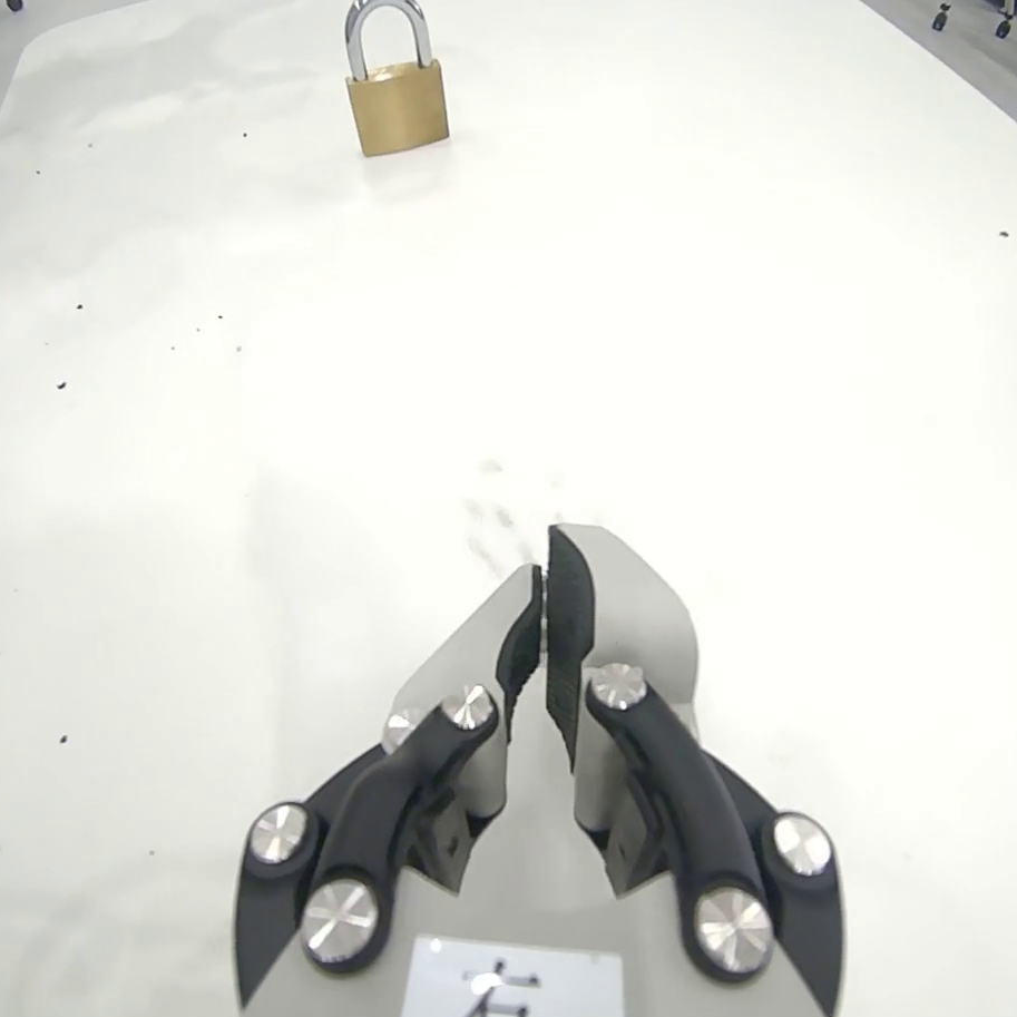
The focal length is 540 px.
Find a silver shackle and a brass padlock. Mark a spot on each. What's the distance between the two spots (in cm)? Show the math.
Silver shackle: at (417, 26), depth ≈ 22.5 cm
Brass padlock: at (398, 104), depth ≈ 24.0 cm
Gap across the image ≈ 2.8 cm
Depth gap = 24.0 - 22.5 = 1.5 cm
Straight-line distance = sqrt(gap across the image^2 + depth gap^2) = sqrt(2.8^2 + 1.5^2) = 3.2 cm
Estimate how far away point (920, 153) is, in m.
0.262
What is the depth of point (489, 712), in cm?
8.3
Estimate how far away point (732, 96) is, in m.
0.283
